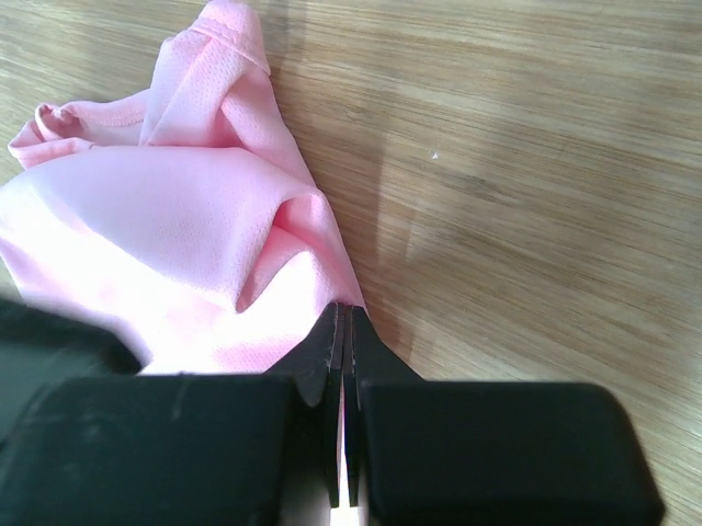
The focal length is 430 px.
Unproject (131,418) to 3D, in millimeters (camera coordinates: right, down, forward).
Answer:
(-17, 12, 33)

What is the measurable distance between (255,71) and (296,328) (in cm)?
9.6

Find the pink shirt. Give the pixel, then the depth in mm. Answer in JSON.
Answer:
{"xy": [165, 220], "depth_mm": 155}

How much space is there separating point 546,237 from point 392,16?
80 millimetres

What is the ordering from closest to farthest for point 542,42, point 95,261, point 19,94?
point 542,42 → point 95,261 → point 19,94

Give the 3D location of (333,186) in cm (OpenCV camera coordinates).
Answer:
(-0.7, -2.8, 15.9)

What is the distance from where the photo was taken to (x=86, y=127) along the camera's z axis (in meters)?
0.229

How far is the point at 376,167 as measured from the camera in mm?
146

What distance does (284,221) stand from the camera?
0.151 metres

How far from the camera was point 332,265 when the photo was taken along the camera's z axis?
150 mm

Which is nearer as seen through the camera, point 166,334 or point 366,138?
point 366,138

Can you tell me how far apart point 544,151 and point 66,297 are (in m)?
0.254

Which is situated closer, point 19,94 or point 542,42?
point 542,42

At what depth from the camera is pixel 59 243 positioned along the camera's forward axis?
226 millimetres

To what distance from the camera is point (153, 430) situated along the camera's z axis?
0.107 ft

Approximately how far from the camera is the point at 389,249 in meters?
0.153

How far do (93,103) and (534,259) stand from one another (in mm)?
228

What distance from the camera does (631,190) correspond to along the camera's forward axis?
4.18 inches
